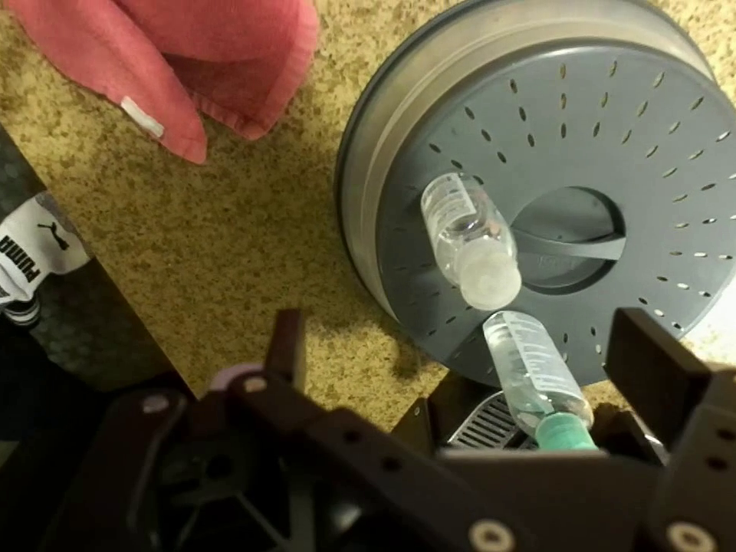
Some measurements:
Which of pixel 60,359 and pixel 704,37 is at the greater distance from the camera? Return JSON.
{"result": "pixel 60,359"}
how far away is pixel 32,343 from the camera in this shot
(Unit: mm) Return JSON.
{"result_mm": 632}
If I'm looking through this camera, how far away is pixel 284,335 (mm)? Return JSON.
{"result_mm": 139}
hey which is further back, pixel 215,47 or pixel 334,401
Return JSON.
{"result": "pixel 334,401"}
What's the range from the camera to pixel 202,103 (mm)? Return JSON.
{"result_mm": 357}
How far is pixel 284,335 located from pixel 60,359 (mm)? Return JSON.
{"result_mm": 626}
